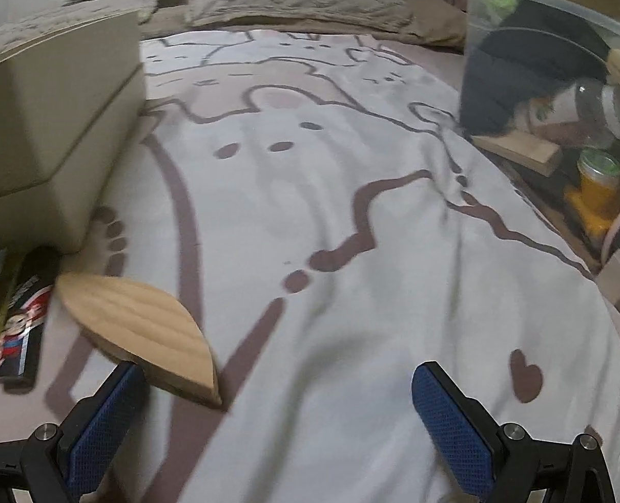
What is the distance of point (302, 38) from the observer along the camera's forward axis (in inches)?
24.35

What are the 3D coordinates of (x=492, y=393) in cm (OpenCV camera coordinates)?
(7.7, 5.7, 10.5)

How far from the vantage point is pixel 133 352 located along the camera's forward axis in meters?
0.100

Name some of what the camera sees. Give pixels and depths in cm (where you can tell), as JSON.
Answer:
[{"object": "box", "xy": [11, 126]}, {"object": "wooden brush", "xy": [144, 326], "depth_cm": 10.9}]

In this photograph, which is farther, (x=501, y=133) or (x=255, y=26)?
(x=255, y=26)

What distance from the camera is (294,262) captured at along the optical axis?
5.93 inches

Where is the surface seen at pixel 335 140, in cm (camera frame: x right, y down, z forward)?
(2.2, -9.0, 24.8)

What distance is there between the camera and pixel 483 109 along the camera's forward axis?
1.015ft

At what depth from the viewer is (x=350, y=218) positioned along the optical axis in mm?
177

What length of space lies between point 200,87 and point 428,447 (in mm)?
407

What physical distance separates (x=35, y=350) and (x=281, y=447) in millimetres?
115

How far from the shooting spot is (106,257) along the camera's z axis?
5.65 inches

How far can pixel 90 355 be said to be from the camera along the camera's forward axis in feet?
0.339

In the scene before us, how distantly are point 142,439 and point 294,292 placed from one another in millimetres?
87

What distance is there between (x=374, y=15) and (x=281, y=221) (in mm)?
908

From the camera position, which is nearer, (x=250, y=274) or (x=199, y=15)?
(x=250, y=274)

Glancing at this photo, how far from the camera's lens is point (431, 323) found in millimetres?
131

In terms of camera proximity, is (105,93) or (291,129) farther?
(291,129)
